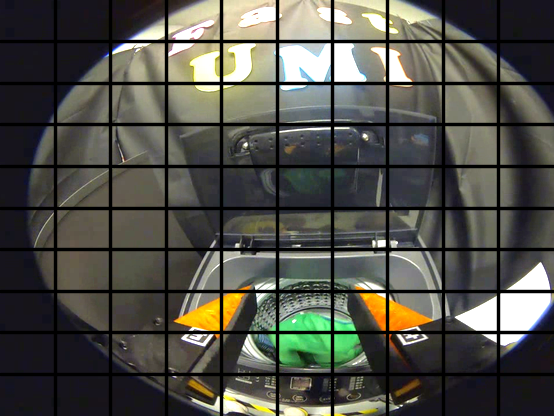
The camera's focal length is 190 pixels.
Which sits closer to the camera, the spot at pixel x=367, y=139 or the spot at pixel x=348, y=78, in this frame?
spot at pixel x=367, y=139
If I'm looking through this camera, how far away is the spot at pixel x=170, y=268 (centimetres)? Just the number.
30.5
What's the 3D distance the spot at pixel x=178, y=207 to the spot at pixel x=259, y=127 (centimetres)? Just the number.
85.8
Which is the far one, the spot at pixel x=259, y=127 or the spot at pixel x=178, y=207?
spot at pixel x=178, y=207
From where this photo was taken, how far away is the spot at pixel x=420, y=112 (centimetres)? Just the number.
58.2
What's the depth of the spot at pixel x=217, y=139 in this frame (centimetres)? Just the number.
24.4
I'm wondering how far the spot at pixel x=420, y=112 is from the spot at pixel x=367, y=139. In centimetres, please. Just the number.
78.2
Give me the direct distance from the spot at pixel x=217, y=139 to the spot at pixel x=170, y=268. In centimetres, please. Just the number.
27.2
